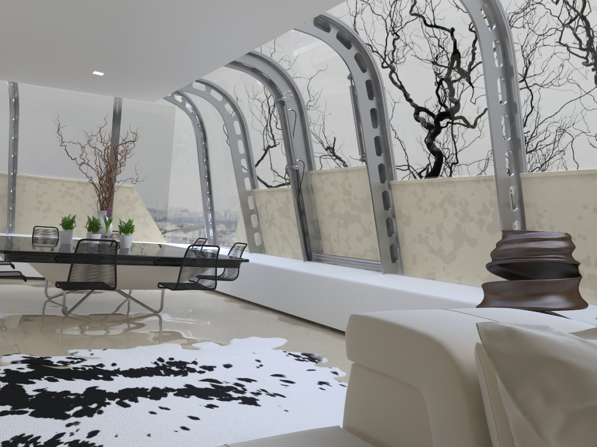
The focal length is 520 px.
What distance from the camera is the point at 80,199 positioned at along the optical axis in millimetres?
8970

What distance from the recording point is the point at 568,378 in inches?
45.0

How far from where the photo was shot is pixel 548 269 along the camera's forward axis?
3.62 metres

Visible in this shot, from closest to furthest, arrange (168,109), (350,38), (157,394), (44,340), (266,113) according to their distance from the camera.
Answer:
(157,394)
(44,340)
(350,38)
(266,113)
(168,109)

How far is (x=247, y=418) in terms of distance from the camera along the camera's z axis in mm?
2972

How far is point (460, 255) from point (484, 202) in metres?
0.62

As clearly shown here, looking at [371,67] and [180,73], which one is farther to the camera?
[180,73]

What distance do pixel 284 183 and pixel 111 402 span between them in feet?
15.7

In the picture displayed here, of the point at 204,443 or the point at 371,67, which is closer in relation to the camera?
the point at 204,443

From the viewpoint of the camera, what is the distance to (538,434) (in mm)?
1172

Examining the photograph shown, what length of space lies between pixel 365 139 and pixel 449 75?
1.07 m

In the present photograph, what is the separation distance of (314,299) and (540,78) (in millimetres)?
3428

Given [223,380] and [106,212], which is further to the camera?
[106,212]

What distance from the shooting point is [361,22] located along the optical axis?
5039 mm

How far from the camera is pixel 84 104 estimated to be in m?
8.55

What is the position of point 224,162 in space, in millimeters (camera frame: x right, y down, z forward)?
(-1272, -1061, 8917)

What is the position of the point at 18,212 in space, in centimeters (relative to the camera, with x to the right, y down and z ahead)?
(-472, -19, 873)

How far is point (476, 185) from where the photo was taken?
15.3 ft

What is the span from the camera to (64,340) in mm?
4566

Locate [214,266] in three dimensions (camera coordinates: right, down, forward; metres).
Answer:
(-0.85, 0.43, 5.24)

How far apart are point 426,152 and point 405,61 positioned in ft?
2.98

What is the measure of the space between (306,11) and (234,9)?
1.95 ft

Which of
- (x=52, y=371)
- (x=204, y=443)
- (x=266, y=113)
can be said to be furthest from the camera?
(x=266, y=113)
